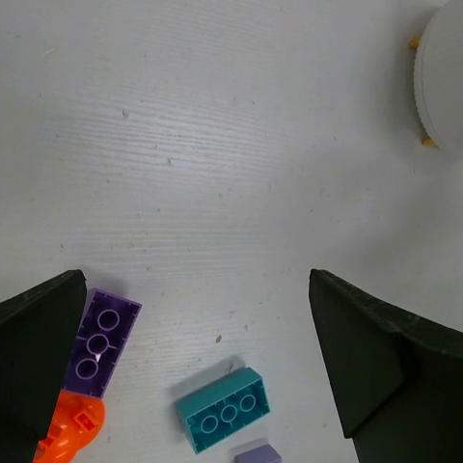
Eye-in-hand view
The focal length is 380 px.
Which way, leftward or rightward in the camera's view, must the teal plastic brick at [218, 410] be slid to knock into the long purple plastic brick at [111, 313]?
leftward

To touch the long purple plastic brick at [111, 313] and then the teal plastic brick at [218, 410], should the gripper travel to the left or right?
right

